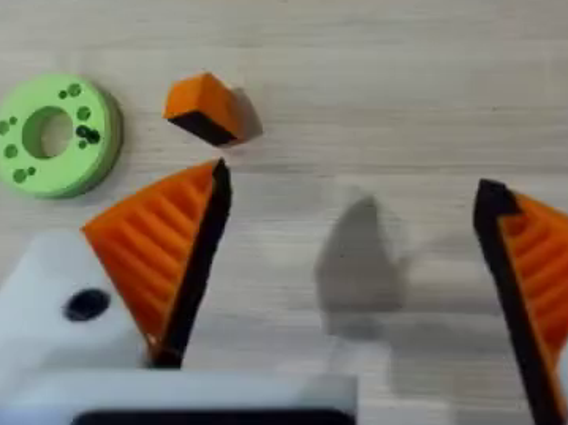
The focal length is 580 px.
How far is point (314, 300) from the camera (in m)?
0.377
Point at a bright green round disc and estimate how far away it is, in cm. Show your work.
Position in the image: (62, 176)
Endpoints: (56, 75), (56, 196)
Span in pixels = 196 - 75 = 121 px
Physical span ≈ 8.6 cm
Depth = focal length * physical span / span in pixels = 580 * 8.6 / 121 = 41.2 cm
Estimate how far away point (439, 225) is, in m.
0.375
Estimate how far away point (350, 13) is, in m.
0.409
